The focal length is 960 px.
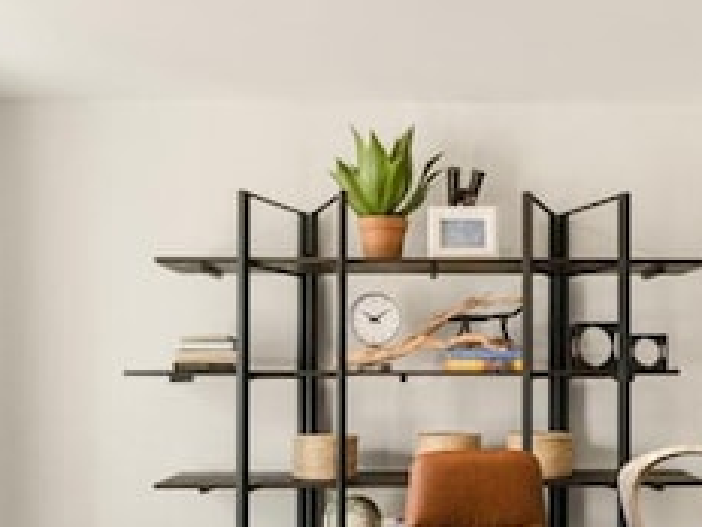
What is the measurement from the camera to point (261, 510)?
373 centimetres

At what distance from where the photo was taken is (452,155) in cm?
381

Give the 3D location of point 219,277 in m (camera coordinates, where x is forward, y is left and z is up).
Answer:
(3.83, 0.50, -0.07)

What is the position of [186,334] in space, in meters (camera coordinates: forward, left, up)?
(3.84, 0.64, -0.29)

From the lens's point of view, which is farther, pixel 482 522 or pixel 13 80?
pixel 13 80

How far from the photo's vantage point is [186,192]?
3910 millimetres

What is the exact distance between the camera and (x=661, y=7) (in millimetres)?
2800

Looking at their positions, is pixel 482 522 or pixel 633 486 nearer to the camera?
pixel 633 486

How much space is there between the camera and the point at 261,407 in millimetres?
3788

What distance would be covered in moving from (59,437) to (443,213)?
1.75 metres

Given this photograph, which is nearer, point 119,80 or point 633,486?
point 633,486

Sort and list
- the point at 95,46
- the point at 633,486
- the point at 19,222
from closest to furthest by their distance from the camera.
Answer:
the point at 633,486 < the point at 95,46 < the point at 19,222

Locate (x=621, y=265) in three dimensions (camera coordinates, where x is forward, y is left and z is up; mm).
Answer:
(3291, -952, -9)

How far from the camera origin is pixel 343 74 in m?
3.52

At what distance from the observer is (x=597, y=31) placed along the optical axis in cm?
300

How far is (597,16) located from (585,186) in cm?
100

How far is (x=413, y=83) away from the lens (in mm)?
3599

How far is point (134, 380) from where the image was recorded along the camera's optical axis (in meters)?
3.84

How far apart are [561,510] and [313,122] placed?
1.78 m

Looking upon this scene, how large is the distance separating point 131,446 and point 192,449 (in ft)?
0.78

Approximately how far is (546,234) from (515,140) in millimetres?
387

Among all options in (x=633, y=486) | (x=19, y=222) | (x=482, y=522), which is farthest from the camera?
(x=19, y=222)

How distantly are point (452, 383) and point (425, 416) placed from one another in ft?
0.55
